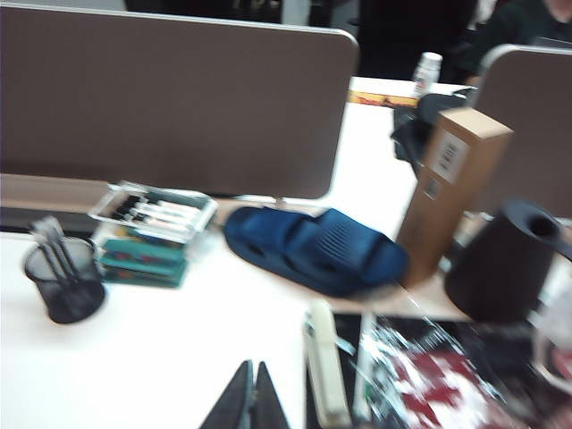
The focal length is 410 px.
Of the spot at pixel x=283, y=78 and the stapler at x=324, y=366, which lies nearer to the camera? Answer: The stapler at x=324, y=366 is closest.
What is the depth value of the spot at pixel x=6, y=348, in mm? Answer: Its depth is about 549 mm.
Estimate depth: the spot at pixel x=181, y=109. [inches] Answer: I'd estimate 27.1 in.
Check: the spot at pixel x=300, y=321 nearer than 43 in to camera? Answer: yes
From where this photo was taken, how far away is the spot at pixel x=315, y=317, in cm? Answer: 54.6 cm, roughly.
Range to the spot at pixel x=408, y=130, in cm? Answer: I'd say 66.1 cm.
